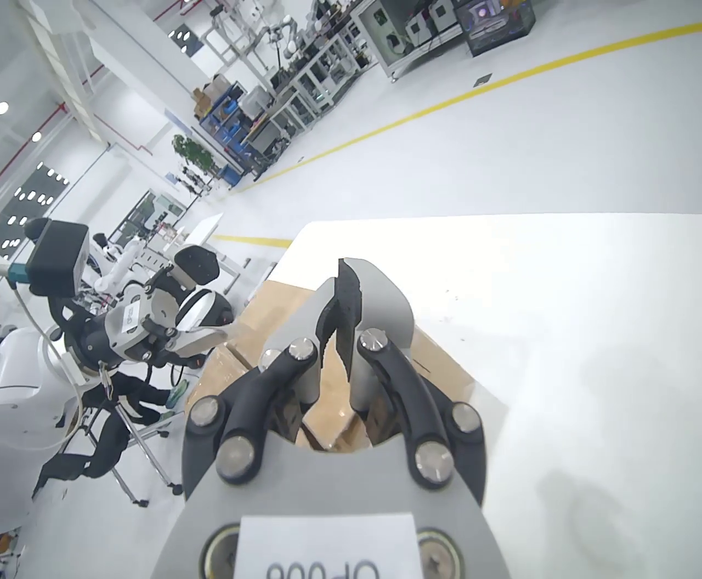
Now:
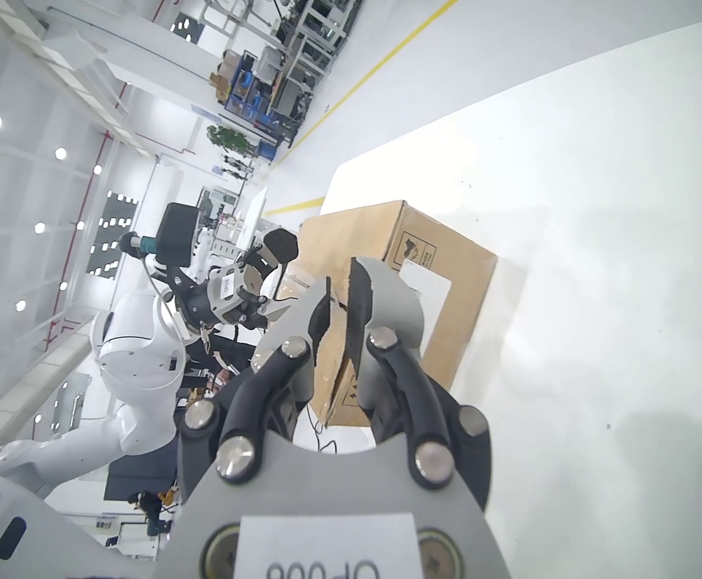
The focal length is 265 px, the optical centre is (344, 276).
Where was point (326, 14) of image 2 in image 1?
[320, 80]
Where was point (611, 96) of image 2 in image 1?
[613, 260]
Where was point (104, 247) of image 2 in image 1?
[11, 220]
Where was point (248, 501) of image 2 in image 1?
on the gripper
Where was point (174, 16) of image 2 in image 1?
[177, 24]
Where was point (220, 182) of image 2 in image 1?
[170, 190]
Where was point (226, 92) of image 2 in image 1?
[205, 110]
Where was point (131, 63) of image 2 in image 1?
[117, 49]
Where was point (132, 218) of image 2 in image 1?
[56, 198]
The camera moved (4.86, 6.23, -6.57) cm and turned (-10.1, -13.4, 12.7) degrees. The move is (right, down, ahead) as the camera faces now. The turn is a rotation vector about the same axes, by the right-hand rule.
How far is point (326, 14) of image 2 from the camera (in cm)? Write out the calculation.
Match in image 1: (320, 80)
Lens distortion: too large to triangulate
Depth ≈ 381.0 cm
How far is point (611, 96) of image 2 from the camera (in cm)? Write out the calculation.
Match in image 1: (613, 260)
Lens distortion: too large to triangulate
Depth ≈ 24.5 cm
